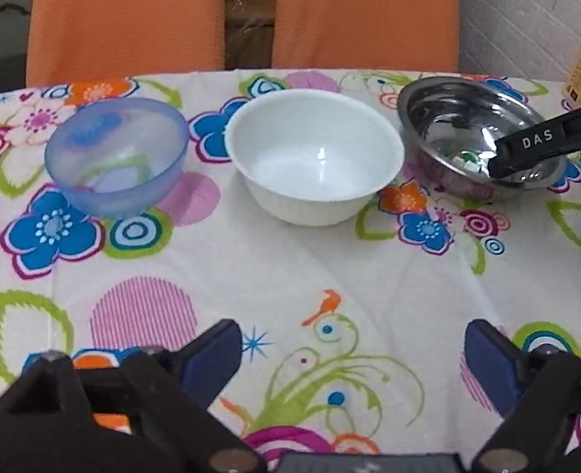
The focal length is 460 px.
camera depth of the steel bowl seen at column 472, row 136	0.365 metres
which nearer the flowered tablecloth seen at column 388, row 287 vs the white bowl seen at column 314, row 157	The flowered tablecloth
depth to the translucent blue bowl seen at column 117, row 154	0.337 metres
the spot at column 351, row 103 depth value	0.328 metres
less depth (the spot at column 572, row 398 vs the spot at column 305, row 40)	The spot at column 572, row 398
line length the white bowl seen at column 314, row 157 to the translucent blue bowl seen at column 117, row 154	0.156 metres
